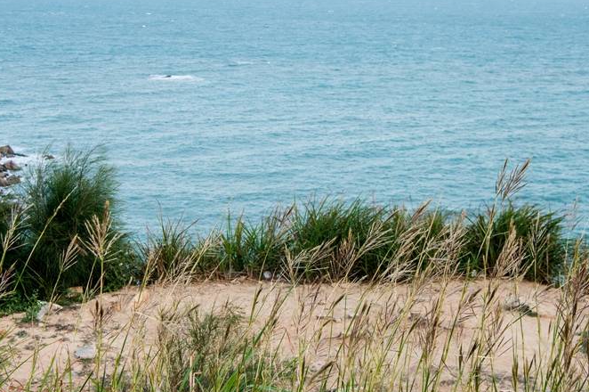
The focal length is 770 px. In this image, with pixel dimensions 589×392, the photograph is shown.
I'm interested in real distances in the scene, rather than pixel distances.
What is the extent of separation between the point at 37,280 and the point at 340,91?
4837 cm

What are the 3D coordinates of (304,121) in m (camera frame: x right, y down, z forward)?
(0.58, -4.26, 43.96)

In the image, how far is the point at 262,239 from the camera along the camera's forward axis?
9360 millimetres

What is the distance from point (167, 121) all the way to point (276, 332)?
38.0 meters

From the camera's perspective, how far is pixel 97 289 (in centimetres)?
825

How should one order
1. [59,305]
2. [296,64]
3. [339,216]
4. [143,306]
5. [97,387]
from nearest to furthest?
[97,387] < [143,306] < [59,305] < [339,216] < [296,64]

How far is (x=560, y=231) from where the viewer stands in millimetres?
9593

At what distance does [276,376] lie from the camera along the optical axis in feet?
11.7

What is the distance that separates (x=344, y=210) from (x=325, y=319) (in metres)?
6.55

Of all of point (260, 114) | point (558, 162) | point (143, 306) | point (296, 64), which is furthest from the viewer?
point (296, 64)

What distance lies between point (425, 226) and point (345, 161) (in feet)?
85.5

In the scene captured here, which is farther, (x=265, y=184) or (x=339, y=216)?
(x=265, y=184)

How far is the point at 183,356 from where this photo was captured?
13.9 feet

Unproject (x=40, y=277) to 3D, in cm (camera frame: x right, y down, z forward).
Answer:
(-273, 88, 822)

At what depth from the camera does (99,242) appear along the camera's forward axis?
10.6 feet

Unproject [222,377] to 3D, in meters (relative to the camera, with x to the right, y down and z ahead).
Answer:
(-0.31, 0.77, 3.32)

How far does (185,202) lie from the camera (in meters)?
27.1

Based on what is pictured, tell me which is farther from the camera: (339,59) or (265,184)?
(339,59)

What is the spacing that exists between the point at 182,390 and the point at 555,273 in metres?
6.95

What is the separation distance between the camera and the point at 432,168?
109 feet

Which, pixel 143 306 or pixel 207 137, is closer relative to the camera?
pixel 143 306

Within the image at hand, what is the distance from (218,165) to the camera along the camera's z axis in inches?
1291

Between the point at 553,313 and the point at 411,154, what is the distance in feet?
93.2
